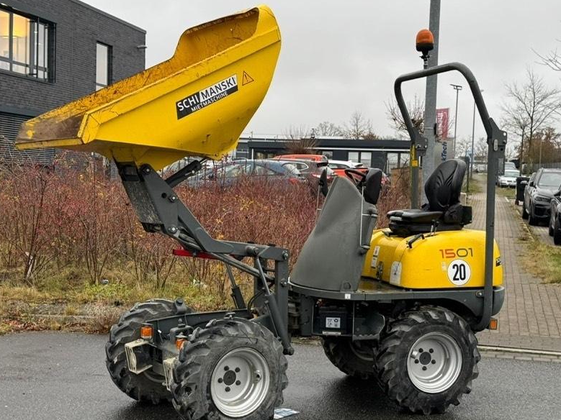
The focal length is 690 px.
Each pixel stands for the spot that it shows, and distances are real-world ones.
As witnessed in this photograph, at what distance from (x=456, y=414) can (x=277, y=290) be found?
1.58 metres

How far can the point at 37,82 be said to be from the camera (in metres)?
23.0

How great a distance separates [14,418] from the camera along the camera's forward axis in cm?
467

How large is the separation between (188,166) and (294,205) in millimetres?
6771

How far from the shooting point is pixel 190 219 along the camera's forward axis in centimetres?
445

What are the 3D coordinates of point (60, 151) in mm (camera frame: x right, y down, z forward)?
(-3509, -935, 11124)

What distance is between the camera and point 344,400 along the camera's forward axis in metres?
5.13

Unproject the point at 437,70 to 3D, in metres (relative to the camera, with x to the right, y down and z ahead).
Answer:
(1.12, -1.00, 4.96)

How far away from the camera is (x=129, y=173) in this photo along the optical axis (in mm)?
4347

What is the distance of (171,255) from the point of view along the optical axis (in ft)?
30.3

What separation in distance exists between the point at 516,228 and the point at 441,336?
14864 millimetres

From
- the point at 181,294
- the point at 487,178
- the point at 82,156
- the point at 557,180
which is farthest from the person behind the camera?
the point at 557,180

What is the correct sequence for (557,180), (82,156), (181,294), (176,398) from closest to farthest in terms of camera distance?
(176,398) < (181,294) < (82,156) < (557,180)

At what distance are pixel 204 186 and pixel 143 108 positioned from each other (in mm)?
7108

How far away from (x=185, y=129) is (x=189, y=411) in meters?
1.67

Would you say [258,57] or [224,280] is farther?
[224,280]

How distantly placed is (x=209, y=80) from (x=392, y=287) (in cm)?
202

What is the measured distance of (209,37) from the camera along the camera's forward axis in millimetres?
4748

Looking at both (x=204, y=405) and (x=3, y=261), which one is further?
(x=3, y=261)

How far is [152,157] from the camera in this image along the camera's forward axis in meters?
4.29

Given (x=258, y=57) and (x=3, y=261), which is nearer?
(x=258, y=57)

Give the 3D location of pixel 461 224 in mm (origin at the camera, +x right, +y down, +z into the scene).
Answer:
(1383, 112, 5265)

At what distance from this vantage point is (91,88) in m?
26.2
